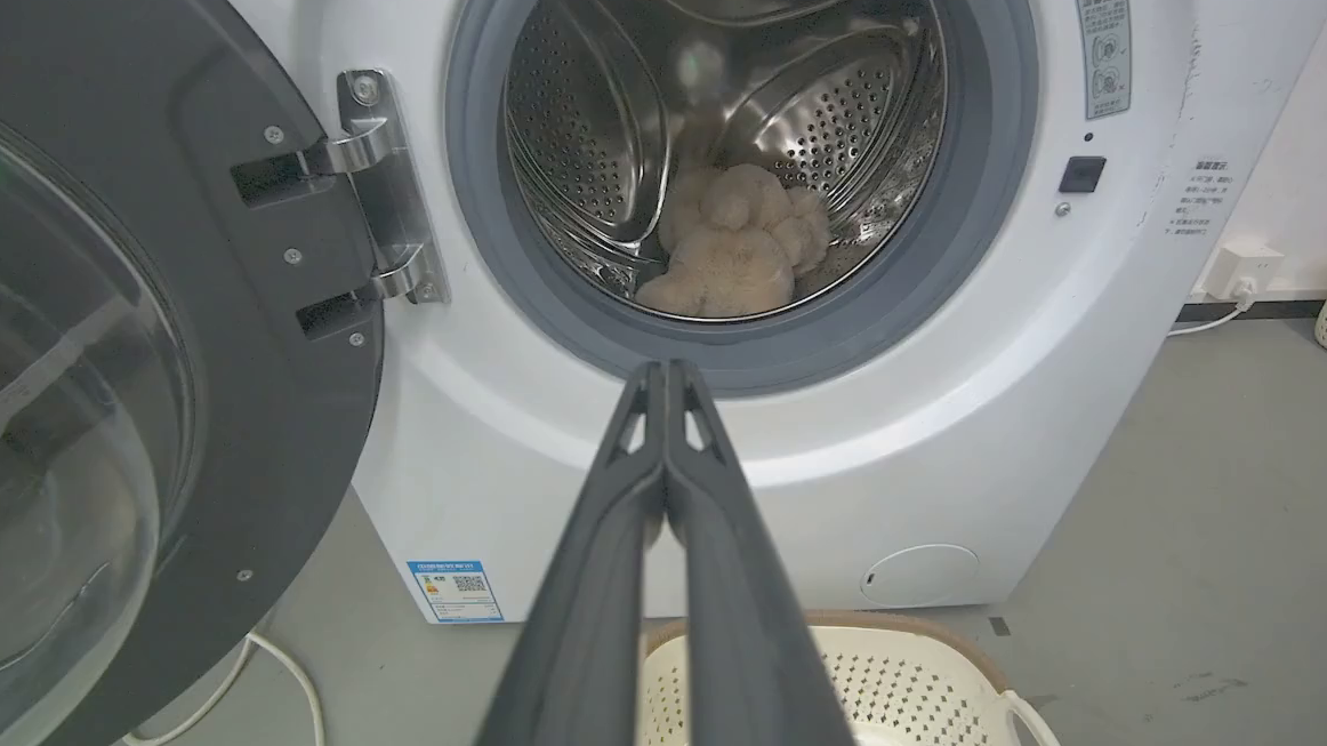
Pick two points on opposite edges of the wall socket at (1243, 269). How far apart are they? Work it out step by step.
Physical size ≈ 10.7 cm
Opposite edges: (1228, 300), (1256, 243)
Apparent size = √((1256 − 1228)² + (300 − 243)²) = 64 px
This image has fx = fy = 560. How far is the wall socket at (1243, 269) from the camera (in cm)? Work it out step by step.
Depth = focal length × physical size / apparent size = 560 × 10.7 / 64 = 93.6 cm
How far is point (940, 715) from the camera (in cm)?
44.9
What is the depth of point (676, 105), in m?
0.665
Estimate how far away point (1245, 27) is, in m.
0.263
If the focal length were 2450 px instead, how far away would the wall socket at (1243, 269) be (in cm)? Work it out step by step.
Depth = focal length × physical size / apparent size = 2450 × 10.7 / 64 = 409.6 cm
